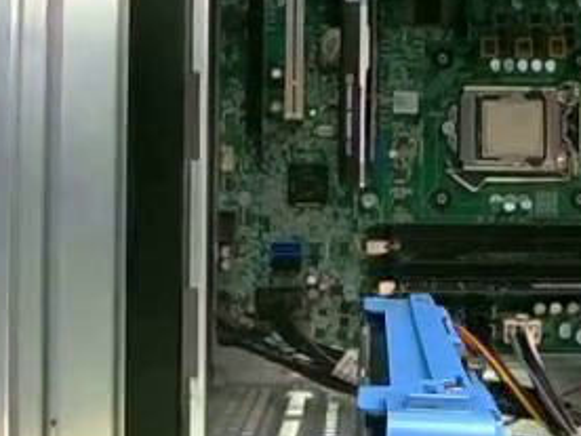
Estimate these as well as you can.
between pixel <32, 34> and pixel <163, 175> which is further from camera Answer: That's pixel <32, 34>.
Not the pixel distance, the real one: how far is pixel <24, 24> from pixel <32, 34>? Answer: The distance is about 0.7 cm.
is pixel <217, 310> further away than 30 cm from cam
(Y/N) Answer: Y
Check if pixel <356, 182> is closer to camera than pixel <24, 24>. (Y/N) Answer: Y
